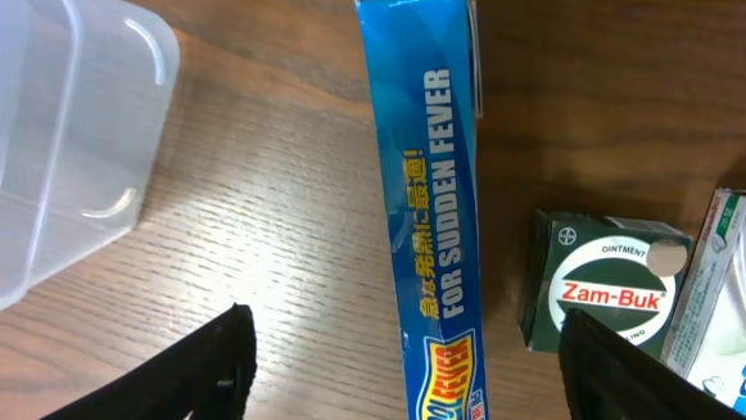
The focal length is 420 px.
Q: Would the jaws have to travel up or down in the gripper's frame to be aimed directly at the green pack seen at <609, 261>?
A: For pointing at the green pack seen at <609, 261>, the required vertical shift in gripper coordinates is down.
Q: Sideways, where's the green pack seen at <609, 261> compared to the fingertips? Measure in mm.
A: Roughly 88 millimeters to the right for the green pack seen at <609, 261>.
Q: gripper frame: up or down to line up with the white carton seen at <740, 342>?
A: To aim directly at the white carton seen at <740, 342>, the end effector must shift, in its own frame, down.
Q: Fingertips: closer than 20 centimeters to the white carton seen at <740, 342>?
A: yes
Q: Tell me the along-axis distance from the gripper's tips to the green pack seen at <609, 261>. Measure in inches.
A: 3.2 inches or so.
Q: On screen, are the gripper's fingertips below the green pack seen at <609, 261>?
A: Yes.
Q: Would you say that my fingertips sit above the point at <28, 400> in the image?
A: Yes.
